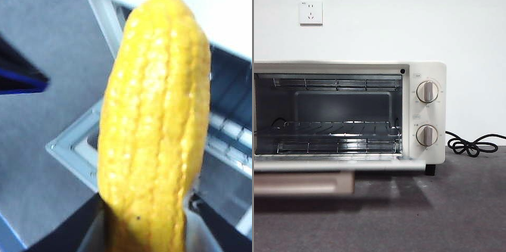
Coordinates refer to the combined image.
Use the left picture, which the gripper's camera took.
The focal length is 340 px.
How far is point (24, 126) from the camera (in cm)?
56.6
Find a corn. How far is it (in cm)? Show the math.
Position in the image: (153, 151)
Edge pixels: (98, 152), (201, 164)
Span in the image = sqrt((201 - 98)^2 + (164 - 152)^2) = 104 px
Physical span ≈ 3.6 cm
Depth = focal length * physical span / span in the image = 340 * 3.6 / 104 = 11.8 cm
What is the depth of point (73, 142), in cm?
48.1
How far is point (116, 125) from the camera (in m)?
0.112
